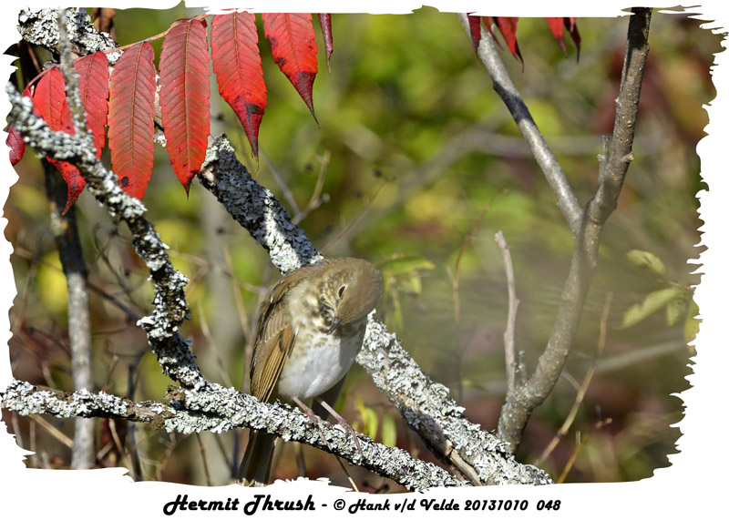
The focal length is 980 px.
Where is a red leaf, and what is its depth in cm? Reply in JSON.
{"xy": [185, 96], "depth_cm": 49.1}
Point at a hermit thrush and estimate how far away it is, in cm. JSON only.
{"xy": [307, 341], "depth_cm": 62.4}
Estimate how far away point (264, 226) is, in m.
0.613
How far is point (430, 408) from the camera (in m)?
0.596
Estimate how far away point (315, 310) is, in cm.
62.0
